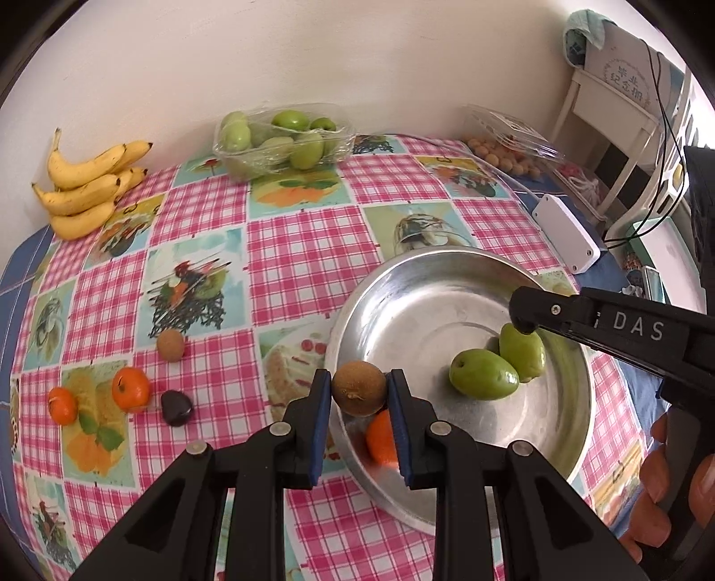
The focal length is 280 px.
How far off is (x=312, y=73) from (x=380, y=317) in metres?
0.385

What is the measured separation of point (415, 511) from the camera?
128 millimetres

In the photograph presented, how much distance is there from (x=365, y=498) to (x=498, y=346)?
16.8 cm

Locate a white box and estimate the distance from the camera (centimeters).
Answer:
[565, 233], 28.4 centimeters

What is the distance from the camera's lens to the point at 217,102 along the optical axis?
29.1cm

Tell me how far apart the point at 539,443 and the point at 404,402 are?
0.180m

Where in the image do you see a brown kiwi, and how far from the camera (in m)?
(359,388), 0.113 m

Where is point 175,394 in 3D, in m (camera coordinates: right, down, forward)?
(-0.130, 0.063, 0.159)

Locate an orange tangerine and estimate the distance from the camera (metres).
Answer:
(382, 436), 0.150 metres

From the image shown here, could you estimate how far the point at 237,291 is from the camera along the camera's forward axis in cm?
22.8

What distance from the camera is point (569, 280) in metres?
0.277

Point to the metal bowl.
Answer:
(577, 452)

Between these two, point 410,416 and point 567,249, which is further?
point 567,249

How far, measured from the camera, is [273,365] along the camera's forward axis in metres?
0.198

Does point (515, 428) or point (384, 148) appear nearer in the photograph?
point (515, 428)

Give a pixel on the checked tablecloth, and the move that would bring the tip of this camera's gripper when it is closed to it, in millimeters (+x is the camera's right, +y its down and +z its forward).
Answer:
(309, 255), offset (-44, -84, 123)

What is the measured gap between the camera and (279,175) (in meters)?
0.321

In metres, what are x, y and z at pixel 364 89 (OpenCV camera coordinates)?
(0.014, -0.354, 0.343)

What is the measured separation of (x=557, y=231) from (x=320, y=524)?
1.394 ft

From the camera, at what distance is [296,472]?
0.215ft

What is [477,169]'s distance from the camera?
385 mm

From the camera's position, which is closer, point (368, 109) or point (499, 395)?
point (499, 395)
